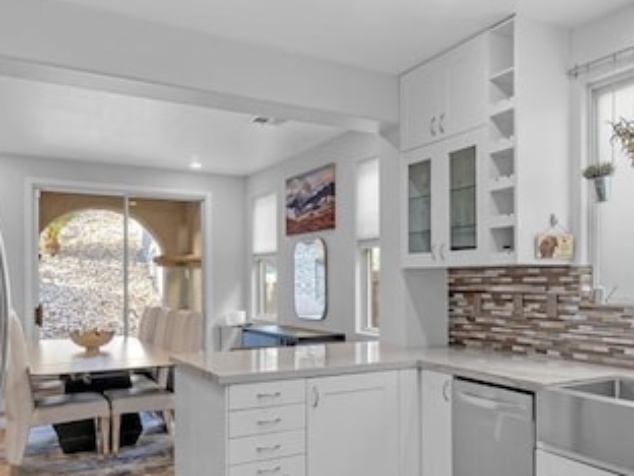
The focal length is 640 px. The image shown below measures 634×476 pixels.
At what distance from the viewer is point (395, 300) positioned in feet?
12.8

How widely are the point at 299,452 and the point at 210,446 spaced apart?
41cm

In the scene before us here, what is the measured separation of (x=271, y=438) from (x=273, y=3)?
6.31ft

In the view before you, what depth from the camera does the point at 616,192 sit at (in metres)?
2.88

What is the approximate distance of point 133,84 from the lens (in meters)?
3.31

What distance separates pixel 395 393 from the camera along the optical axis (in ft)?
10.3

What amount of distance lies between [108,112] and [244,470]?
10.7 ft

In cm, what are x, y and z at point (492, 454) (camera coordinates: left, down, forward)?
(-75, 92, 260)

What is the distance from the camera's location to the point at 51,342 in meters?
6.15

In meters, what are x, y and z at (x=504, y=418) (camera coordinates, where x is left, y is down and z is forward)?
(-0.78, 0.75, 2.54)

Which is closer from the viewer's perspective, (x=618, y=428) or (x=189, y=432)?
(x=618, y=428)

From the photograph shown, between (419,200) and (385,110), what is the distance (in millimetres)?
577

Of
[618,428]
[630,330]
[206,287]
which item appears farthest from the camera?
[206,287]

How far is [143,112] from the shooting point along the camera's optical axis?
200 inches

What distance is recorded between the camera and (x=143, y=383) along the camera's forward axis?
519cm

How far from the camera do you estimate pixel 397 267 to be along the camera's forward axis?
3893 mm

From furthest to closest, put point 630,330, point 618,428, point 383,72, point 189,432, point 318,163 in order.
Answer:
point 318,163 > point 383,72 > point 189,432 > point 630,330 > point 618,428

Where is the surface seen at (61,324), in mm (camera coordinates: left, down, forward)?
(2572, 921, 7178)

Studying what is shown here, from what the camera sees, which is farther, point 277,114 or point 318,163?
point 318,163

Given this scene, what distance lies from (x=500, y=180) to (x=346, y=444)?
147 cm

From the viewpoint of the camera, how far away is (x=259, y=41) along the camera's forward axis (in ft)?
11.4

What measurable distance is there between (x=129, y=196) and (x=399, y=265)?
4.41 metres

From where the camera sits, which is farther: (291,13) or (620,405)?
(291,13)
